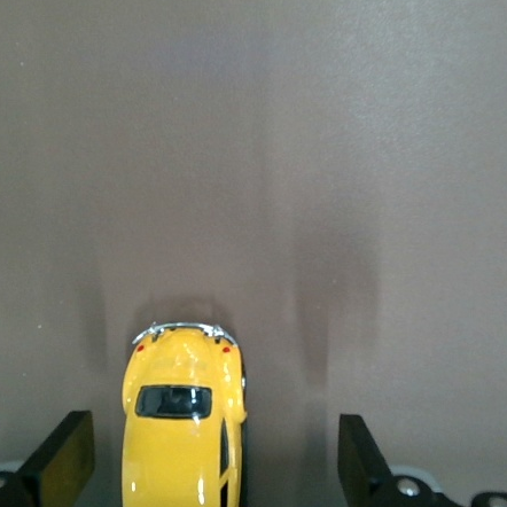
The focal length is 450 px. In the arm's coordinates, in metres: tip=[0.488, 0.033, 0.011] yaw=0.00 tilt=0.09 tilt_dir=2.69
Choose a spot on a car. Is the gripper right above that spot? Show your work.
Car: at (184, 436)
Going straight down, the gripper lands at: (220, 426)
Error right in the image ≈ -0.010 m
Error up in the image ≈ 0.003 m
Image right, in the arm's axes = (cos(yaw), sin(yaw)) = (cos(0.00), sin(0.00)) = (1.000, 0.000)
Image up, in the arm's axes = (-sin(yaw), cos(yaw)) = (0.000, 1.000)
Move = error right × image right + error up × image up = -0.010 × (1.000, 0.000) + 0.003 × (0.000, 1.000) = (-0.010, 0.003) m
Target = tip + move = (0.488, 0.033) + (-0.010, 0.003) = (0.478, 0.036) m
Length of the move = √((-0.010)² + 0.003²) = 0.010 m
Lined up (within 0.02 m)? 0.010 < 0.02, so yes
